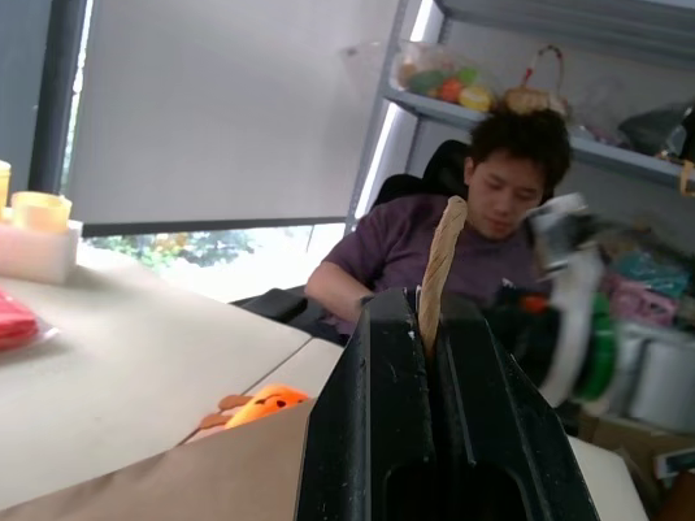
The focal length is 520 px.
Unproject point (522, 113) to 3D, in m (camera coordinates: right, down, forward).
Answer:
(0.364, -0.305, 1.056)

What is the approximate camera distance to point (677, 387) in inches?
11.71

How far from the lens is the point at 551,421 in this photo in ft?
0.21

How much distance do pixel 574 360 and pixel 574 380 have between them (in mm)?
13

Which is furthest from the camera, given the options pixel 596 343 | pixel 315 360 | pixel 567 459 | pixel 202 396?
pixel 315 360

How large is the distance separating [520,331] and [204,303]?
48.0 cm

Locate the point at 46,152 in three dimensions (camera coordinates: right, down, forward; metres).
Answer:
(-0.511, -0.183, 0.878)

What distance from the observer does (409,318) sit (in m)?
0.08

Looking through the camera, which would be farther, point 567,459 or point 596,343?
point 596,343

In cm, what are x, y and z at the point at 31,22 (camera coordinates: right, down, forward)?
(-51.4, -38.8, 84.6)

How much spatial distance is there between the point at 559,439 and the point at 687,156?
1500 millimetres

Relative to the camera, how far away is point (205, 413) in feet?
1.42

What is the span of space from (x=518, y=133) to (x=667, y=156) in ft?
1.74

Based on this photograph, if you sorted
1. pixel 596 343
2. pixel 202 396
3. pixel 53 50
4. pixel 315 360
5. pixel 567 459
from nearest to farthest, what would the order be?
pixel 567 459 → pixel 596 343 → pixel 202 396 → pixel 315 360 → pixel 53 50

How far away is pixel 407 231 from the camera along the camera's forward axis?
107.5cm

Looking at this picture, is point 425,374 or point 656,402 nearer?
point 425,374

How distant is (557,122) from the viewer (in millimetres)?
1028

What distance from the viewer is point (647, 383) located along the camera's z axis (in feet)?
0.97

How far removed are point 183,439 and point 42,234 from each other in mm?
336

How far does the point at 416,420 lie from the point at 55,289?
630 millimetres

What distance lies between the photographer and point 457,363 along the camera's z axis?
0.222ft

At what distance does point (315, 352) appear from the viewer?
63.8 cm

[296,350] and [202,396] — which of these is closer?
[202,396]
